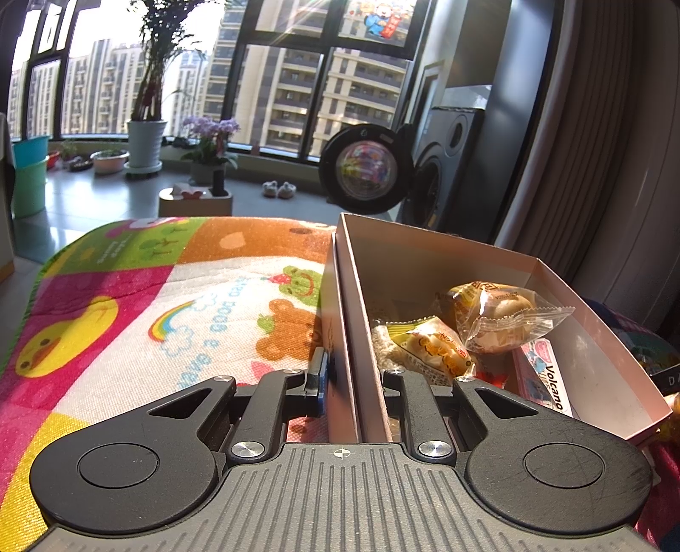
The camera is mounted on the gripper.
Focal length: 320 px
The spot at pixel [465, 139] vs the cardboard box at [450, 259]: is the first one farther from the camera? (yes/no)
yes

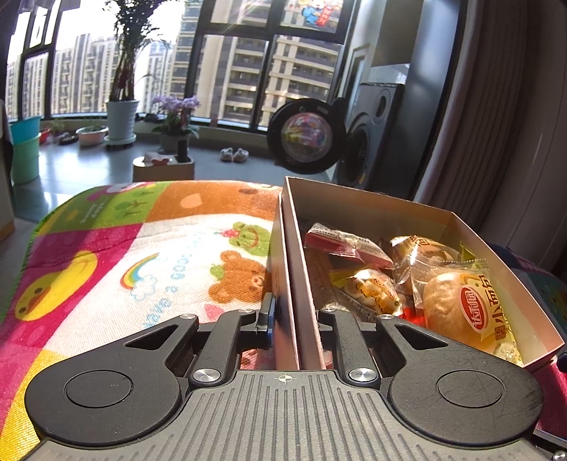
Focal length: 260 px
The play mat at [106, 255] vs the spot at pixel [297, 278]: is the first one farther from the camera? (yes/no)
yes

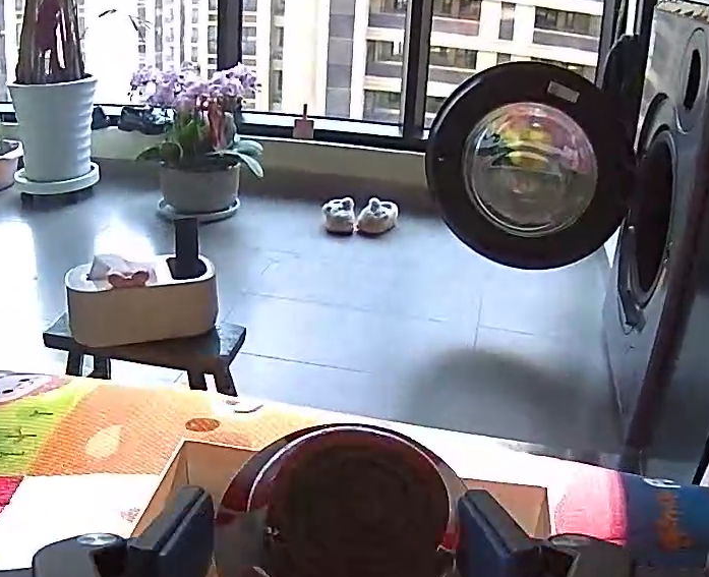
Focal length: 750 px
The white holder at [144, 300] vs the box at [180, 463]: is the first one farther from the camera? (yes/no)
yes

